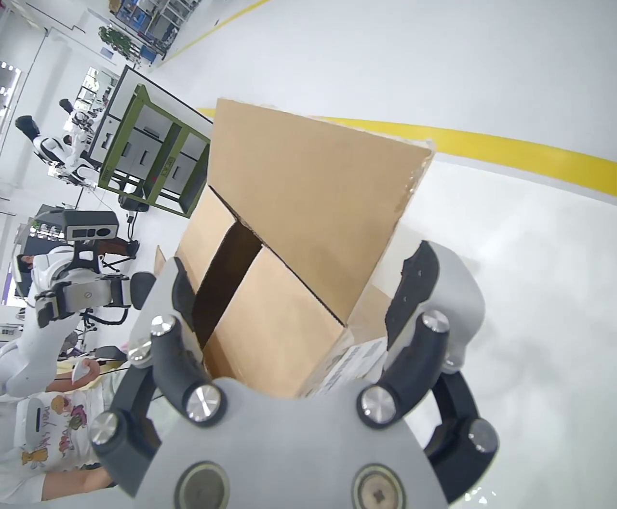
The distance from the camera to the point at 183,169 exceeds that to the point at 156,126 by 0.28 m.
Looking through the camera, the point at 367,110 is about 1.18 m away.
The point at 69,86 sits 4.24 m from the camera.
